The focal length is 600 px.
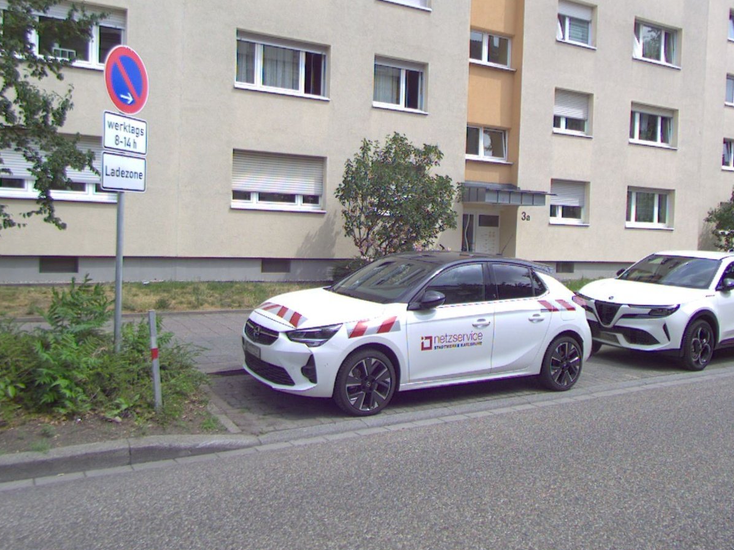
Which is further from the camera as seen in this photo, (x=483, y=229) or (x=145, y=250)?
(x=483, y=229)

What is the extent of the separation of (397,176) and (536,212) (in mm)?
5098

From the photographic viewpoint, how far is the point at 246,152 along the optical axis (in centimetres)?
1458

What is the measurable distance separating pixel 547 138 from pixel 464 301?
14232 millimetres

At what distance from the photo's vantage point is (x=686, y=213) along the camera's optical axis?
22592mm

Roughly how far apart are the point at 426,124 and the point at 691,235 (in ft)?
40.2

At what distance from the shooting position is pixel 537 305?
22.3ft

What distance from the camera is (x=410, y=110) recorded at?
16.6 metres

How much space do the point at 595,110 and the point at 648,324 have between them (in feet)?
45.0

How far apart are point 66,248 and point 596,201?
53.0ft

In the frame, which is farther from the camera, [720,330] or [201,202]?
[201,202]

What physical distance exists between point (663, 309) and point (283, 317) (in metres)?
5.25

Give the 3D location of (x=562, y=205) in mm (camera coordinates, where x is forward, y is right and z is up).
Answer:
(20356, 6500, 2262)

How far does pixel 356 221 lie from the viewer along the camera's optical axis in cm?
1387

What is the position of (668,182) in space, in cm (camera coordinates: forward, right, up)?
(2202, 1079, 321)

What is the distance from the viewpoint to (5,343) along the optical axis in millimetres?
5229

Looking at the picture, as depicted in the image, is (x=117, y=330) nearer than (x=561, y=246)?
Yes

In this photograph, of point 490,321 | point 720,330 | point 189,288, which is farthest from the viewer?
point 189,288

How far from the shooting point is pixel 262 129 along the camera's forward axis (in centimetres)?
1455

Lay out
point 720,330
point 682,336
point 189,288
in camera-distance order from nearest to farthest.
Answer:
point 682,336, point 720,330, point 189,288

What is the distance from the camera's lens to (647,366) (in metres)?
8.22

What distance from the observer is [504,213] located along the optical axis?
744 inches

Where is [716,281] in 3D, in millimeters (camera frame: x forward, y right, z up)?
(8839, 4972, -73)
